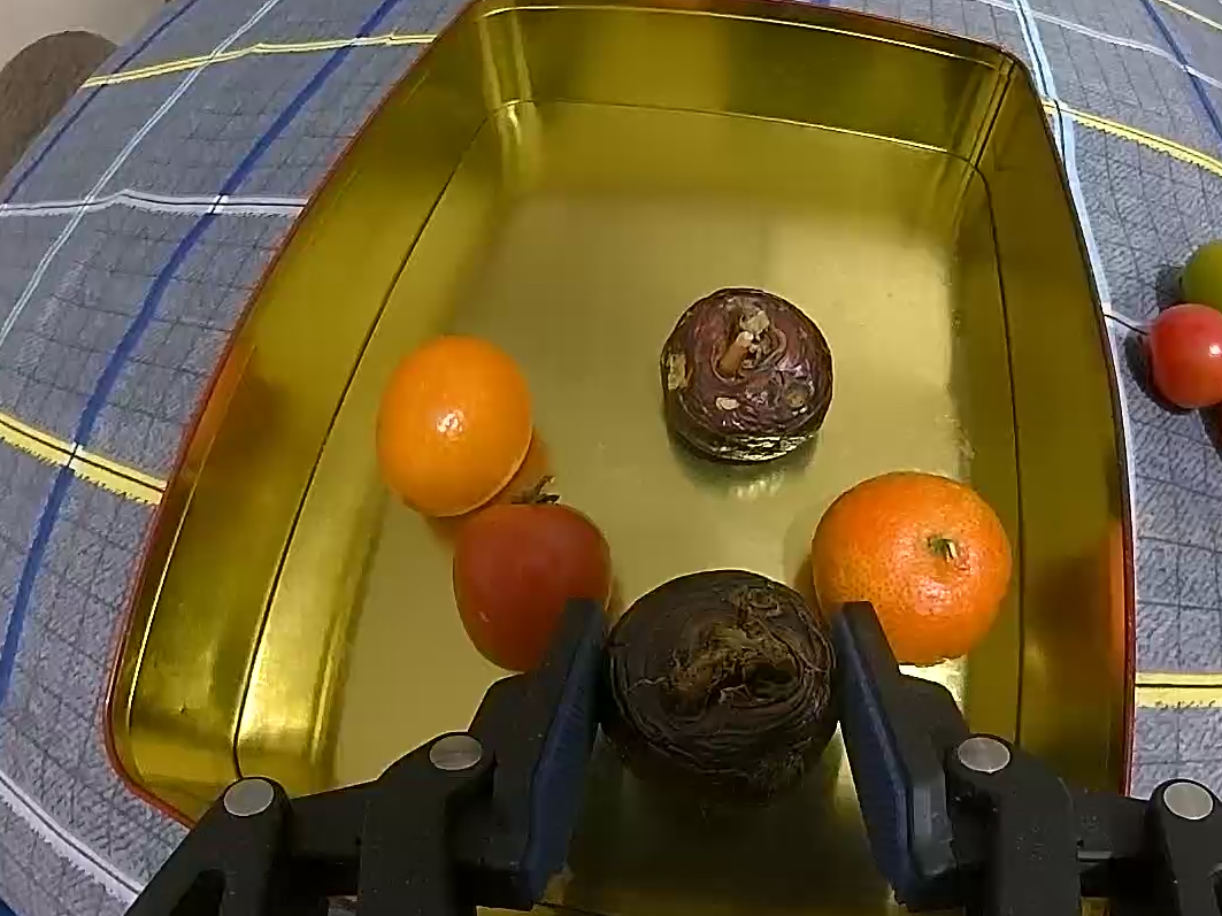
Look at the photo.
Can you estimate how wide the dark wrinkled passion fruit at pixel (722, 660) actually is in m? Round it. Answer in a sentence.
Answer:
A gripper closing on the dark wrinkled passion fruit at pixel (722, 660) needs an opening of about 0.03 meters.
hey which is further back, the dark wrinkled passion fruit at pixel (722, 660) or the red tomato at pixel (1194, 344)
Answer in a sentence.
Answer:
Of the dark wrinkled passion fruit at pixel (722, 660) and the red tomato at pixel (1194, 344), the more remote from the camera is the red tomato.
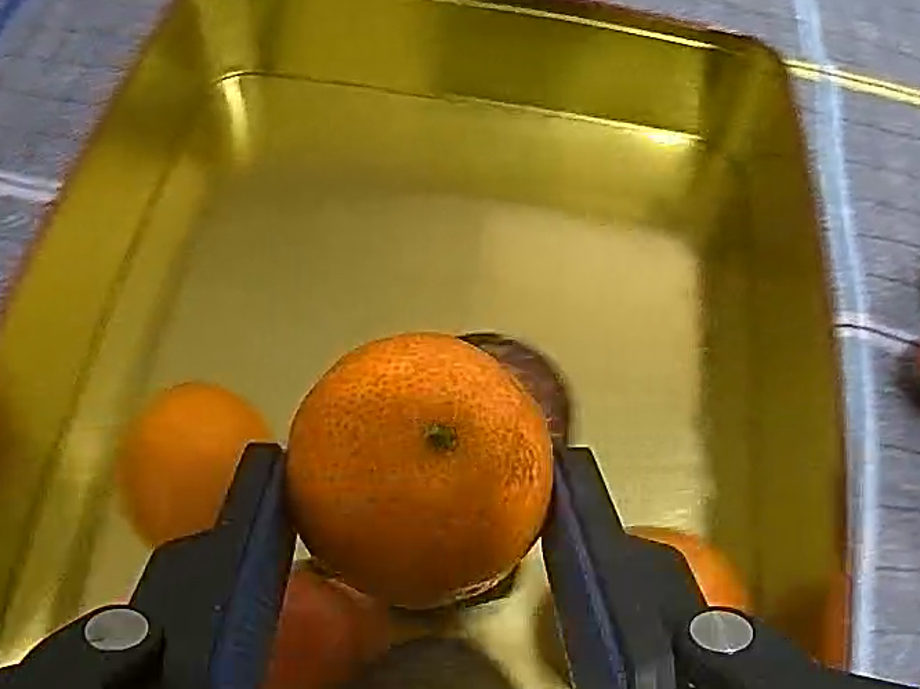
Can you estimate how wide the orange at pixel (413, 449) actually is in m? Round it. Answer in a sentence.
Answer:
A gripper closing on the orange at pixel (413, 449) needs an opening of about 0.04 meters.
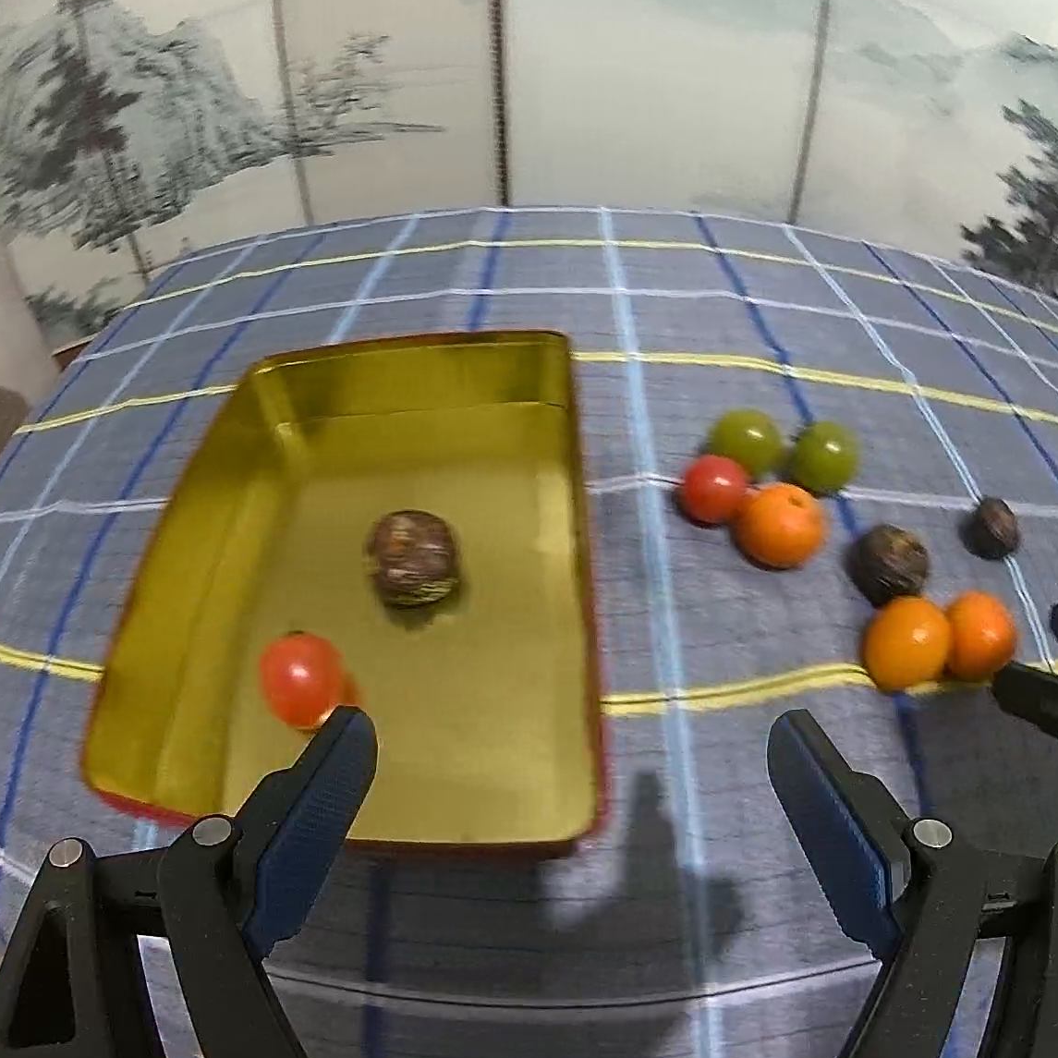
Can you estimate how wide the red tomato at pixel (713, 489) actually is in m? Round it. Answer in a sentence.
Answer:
A gripper closing on the red tomato at pixel (713, 489) needs an opening of about 0.03 meters.
